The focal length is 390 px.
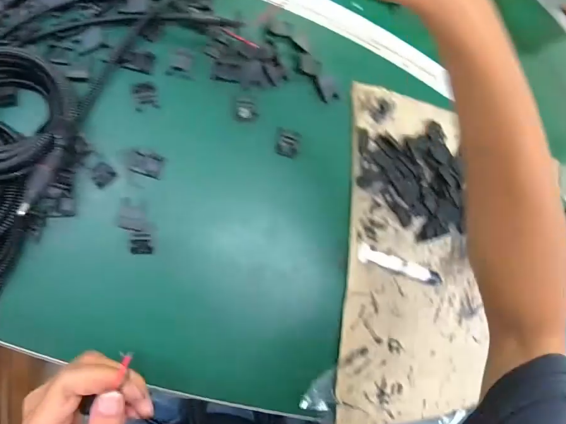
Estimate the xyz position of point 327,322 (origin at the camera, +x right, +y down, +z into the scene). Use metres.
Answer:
(0.047, 0.108, 0.375)

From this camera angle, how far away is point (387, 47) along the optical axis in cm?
43.1

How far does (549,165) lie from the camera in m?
0.201

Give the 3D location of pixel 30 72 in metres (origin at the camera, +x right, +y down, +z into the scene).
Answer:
(-0.218, -0.138, 0.283)

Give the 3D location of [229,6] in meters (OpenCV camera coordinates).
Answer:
(-0.042, -0.204, 0.343)

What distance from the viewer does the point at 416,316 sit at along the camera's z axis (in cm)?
41.0

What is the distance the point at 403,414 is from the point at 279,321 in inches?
7.99

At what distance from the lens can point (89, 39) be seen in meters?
0.304

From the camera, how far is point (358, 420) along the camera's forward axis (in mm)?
373

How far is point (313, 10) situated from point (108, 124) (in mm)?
255

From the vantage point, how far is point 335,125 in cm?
38.9

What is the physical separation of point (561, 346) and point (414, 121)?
283mm

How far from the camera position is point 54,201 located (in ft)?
0.948

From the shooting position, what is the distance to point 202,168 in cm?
34.1

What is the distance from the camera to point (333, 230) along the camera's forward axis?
380mm
